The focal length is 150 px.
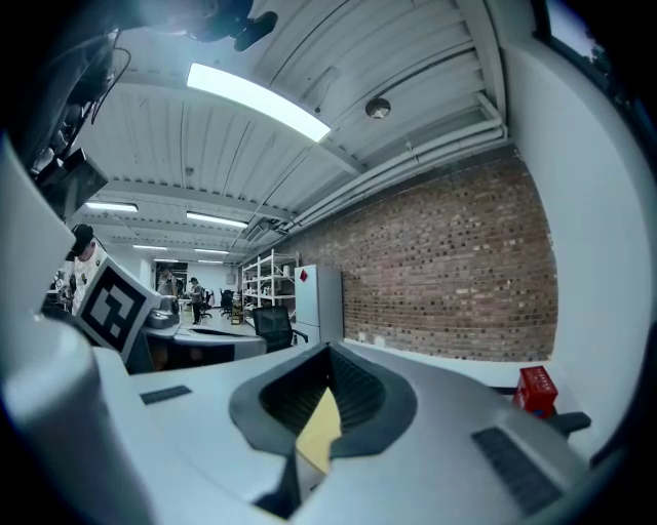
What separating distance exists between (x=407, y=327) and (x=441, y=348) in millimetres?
449

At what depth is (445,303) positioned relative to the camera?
4.471ft

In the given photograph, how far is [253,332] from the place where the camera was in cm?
341.6

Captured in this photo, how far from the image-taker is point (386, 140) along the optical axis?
4.808 ft

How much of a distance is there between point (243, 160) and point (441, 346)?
124.50 inches

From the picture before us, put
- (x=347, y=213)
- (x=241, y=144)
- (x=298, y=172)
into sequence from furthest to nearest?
(x=347, y=213), (x=298, y=172), (x=241, y=144)

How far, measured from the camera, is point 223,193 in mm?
2152

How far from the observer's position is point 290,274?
3.043 meters

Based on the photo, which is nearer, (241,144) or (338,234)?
(241,144)

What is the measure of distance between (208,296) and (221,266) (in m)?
1.157

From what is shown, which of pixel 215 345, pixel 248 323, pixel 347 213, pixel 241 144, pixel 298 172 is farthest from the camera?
pixel 248 323

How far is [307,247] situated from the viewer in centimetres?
311.4

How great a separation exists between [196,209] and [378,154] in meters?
3.401

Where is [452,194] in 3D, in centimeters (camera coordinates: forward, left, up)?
(132.5, -128.1, 75.5)

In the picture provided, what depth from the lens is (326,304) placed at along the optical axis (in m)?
2.055

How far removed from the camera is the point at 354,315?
217.8 cm

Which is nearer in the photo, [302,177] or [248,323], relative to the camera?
[302,177]

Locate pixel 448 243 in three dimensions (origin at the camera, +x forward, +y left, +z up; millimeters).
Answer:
(1373, -1196, 221)

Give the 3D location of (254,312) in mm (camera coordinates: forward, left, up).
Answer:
(1646, 905, -551)

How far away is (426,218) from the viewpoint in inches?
60.57

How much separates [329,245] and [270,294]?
160.5cm

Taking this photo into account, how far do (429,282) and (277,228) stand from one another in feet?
9.920

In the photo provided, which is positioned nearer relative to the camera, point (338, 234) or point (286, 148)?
point (286, 148)
